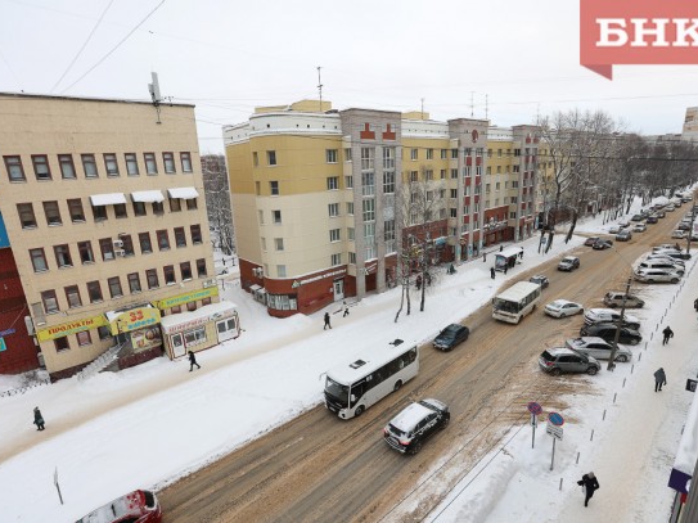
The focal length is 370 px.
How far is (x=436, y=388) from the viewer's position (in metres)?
22.0

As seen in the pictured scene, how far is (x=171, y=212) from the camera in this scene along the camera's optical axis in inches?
1090

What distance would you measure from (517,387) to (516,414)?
2566mm

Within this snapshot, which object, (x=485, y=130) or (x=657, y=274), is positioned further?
(x=485, y=130)

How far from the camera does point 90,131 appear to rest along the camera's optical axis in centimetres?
2350

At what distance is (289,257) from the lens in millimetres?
32408

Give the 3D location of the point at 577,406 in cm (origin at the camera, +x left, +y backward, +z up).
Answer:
(-1180, -1970, -750)

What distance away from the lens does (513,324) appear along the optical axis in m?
29.9

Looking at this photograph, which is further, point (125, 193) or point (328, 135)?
point (328, 135)

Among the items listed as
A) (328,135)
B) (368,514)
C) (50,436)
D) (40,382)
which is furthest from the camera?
(328,135)

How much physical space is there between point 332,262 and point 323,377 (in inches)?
554

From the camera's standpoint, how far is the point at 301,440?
60.2 feet

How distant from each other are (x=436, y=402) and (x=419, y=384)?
143 inches

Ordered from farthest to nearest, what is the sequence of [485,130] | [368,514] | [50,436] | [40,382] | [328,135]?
1. [485,130]
2. [328,135]
3. [40,382]
4. [50,436]
5. [368,514]

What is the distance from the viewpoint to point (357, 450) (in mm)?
17502

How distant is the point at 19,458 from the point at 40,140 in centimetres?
1788

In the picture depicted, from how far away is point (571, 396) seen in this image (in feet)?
67.7

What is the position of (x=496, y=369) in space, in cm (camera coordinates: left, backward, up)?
(-923, -2368, -676)

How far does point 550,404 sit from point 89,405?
1036 inches

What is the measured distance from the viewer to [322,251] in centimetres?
3446

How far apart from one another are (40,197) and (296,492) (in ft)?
75.6

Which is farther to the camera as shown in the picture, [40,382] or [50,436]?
[40,382]

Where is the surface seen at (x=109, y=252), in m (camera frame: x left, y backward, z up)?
(16.82, -25.44, 0.64)
